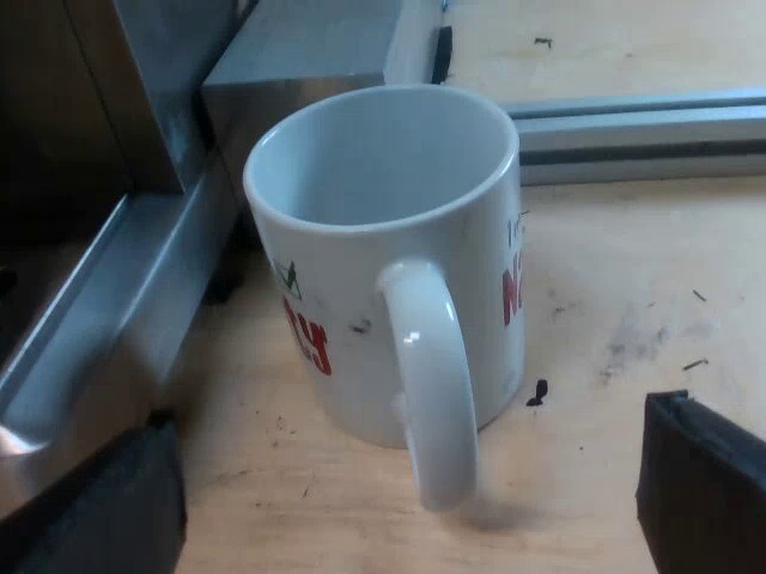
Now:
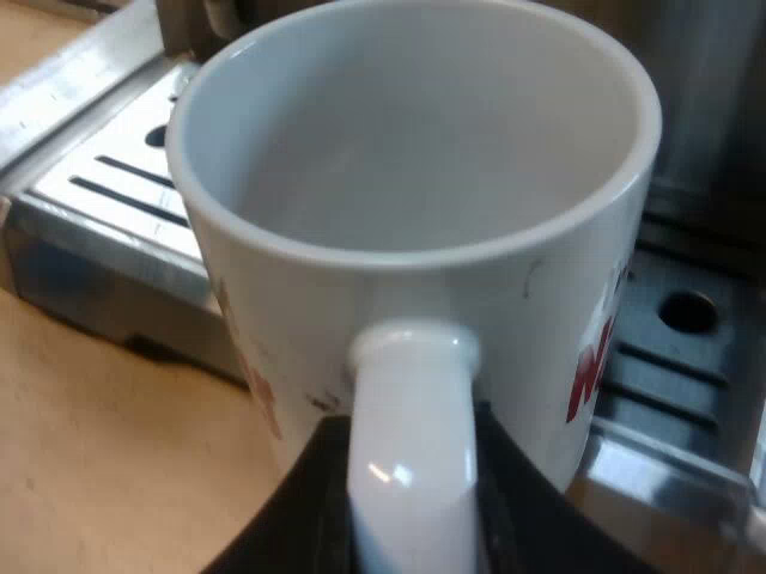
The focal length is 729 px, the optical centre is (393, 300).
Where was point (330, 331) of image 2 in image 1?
moved
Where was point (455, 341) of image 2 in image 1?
moved
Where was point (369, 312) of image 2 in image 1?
moved
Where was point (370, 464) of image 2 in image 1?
moved
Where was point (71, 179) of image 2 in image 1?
out of view
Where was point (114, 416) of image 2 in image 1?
out of view
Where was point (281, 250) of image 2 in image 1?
moved
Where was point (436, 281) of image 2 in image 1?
moved
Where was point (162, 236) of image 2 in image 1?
out of view
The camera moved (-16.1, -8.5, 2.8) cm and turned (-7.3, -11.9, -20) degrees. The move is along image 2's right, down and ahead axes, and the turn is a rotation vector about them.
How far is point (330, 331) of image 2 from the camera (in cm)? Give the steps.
Match in image 1: it moved, so can't triangulate
Depth by eye ≈ 11.1 cm
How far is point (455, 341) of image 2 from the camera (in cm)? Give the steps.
Match in image 1: it moved, so can't triangulate
Depth by eye ≈ 10.6 cm
